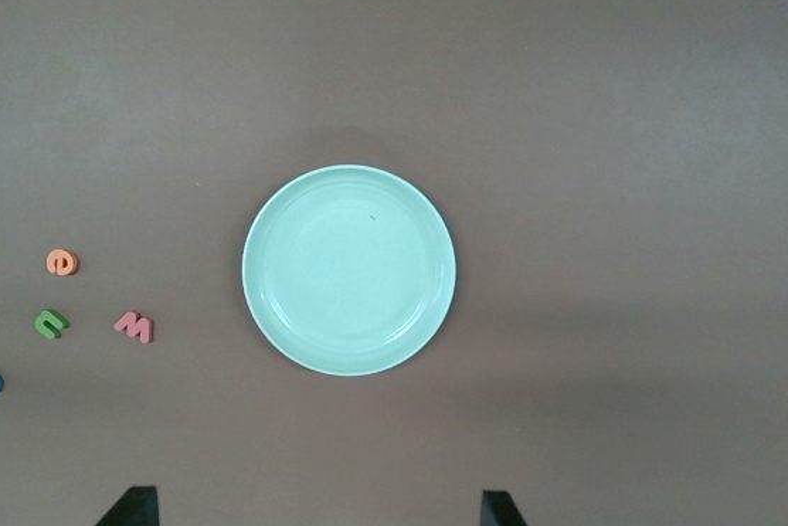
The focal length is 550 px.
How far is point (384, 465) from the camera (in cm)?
57.7
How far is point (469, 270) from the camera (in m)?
0.54
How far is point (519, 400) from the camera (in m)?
0.56
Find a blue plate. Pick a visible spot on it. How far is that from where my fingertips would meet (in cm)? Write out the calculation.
Where the fingertips would meet: at (324, 502), depth ≈ 16.4 cm
Blue plate: at (349, 254), depth ≈ 52.6 cm
Ahead = object depth - fingertip depth = 52.6 - 16.4 = 36.2 cm
Right of the fingertips ≈ 0.0 cm
Down from the fingertips ≈ -10.6 cm
Distance = √(ahead² + right² + down²) = √(36.2² + 0.0² + (-10.6)²) = 37.7 cm
